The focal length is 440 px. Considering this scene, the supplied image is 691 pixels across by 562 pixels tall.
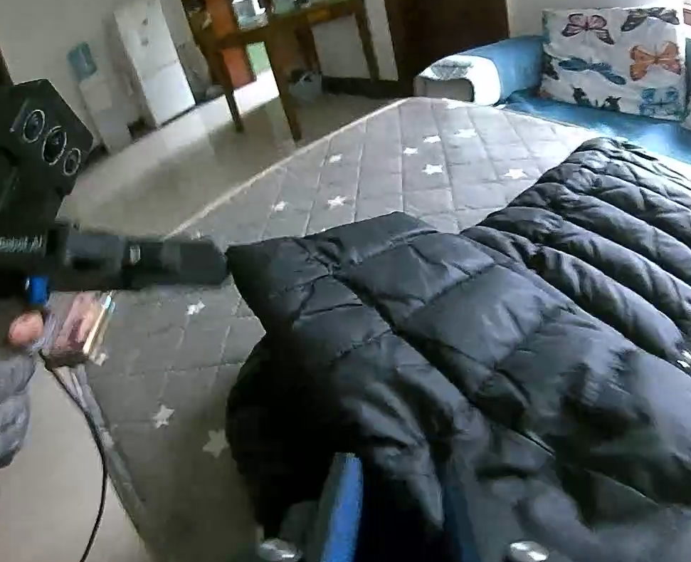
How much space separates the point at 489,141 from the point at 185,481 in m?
0.561

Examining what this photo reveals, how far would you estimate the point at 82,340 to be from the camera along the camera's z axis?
1.456 ft

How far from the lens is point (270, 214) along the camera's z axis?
1.791ft

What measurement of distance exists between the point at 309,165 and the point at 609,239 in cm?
43.9

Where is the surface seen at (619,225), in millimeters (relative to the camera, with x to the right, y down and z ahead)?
(230, -56, 319)

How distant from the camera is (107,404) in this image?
0.369 meters

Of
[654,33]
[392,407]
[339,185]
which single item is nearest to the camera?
[392,407]

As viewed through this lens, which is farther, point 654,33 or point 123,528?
point 654,33

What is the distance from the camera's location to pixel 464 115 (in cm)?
67.5

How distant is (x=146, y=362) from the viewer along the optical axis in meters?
0.398

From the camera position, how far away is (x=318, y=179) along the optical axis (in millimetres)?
589

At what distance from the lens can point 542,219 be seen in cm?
34.5

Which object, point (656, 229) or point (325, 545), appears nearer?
point (325, 545)

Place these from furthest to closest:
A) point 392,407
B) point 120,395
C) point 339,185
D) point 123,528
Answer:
point 339,185
point 120,395
point 123,528
point 392,407

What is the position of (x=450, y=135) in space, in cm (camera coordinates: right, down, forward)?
(15.0, -22.2, 61.9)

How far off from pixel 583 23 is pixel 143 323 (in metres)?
1.990

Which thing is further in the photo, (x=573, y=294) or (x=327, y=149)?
(x=327, y=149)

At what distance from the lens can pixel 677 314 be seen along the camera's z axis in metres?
0.252

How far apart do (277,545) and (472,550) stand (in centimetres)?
3.9

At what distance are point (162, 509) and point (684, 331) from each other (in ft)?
1.331

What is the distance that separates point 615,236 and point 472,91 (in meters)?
1.241

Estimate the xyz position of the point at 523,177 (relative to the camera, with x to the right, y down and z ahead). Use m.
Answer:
(0.211, -0.131, 0.490)

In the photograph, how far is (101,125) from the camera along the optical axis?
3895mm
